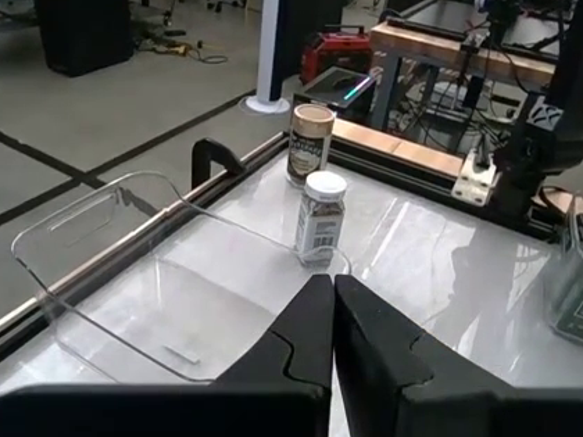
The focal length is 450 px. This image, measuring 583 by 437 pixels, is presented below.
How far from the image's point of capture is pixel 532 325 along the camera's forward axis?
0.505m

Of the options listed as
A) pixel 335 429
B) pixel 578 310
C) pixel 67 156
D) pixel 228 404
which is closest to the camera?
pixel 228 404

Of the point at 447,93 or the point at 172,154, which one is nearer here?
the point at 172,154

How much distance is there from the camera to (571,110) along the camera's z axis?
0.563 m

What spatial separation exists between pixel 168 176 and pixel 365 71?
5.933ft

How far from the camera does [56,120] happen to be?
2.711m

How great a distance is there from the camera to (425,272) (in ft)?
1.838

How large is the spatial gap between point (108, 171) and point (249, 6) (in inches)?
149.25

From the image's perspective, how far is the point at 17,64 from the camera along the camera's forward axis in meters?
3.352

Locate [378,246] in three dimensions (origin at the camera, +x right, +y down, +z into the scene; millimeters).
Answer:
(115, 37, 595)

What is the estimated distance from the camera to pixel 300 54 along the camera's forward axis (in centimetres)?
346.2

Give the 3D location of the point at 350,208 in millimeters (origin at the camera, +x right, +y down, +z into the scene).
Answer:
(86, -14, 660)

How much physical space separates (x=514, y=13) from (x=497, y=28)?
0.238ft

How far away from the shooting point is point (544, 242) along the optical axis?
0.639 metres

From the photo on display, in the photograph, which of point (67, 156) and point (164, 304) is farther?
point (67, 156)

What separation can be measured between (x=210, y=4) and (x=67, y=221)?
5678 millimetres

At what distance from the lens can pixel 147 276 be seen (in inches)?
19.85

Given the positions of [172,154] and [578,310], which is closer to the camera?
[578,310]

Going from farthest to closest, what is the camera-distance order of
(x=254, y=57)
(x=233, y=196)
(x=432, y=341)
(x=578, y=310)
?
(x=254, y=57) → (x=233, y=196) → (x=578, y=310) → (x=432, y=341)

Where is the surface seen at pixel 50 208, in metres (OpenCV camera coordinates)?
(-1.077, -0.043, 2.008)

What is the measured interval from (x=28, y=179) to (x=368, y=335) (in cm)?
247.6

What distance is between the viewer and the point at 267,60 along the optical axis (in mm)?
3105

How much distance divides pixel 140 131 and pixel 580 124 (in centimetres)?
253.3
